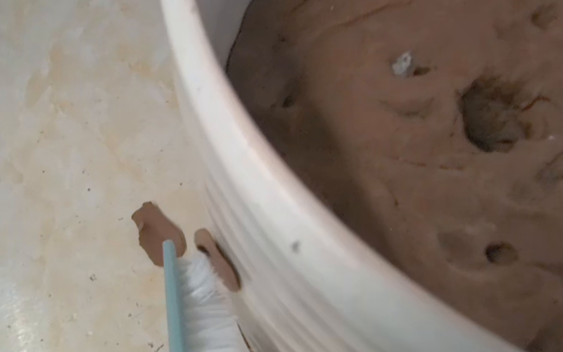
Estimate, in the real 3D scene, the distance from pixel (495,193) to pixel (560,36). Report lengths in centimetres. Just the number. 5.3
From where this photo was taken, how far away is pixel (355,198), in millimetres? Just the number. 128
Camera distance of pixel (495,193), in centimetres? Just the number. 12.9
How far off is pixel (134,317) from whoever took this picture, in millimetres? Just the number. 230
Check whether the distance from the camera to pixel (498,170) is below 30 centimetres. Yes
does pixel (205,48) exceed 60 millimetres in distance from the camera Yes
